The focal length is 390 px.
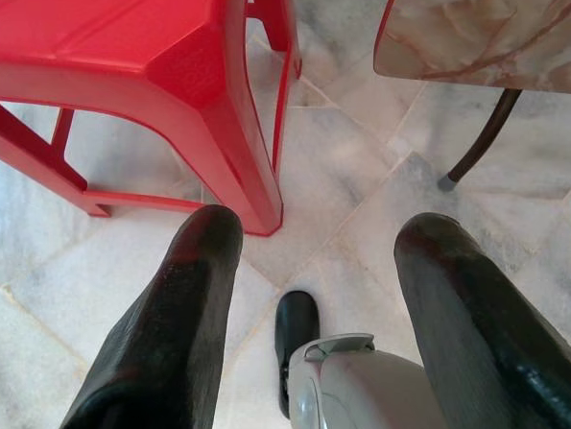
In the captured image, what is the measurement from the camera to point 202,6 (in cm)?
23.5

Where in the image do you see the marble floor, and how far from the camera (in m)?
[344, 208], 0.676 m

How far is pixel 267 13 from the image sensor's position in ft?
1.974

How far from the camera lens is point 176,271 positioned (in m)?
0.070

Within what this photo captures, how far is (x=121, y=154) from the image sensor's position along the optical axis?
692 mm

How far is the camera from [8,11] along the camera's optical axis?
9.50 inches

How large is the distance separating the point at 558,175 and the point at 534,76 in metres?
0.355

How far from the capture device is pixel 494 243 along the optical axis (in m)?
0.667

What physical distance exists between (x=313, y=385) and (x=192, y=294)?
0.244 metres

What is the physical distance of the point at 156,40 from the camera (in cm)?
23.1

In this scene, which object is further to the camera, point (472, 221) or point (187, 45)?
point (472, 221)

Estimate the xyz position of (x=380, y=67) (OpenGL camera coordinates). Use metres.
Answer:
(0.106, 0.165, -0.434)

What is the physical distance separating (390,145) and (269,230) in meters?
0.269

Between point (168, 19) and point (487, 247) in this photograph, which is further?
point (487, 247)

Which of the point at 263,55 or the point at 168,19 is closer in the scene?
the point at 168,19

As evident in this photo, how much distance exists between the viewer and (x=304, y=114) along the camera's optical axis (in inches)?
27.90

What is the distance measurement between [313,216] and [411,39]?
34.8 cm

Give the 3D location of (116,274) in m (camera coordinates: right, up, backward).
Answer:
(-0.286, -0.100, -0.658)
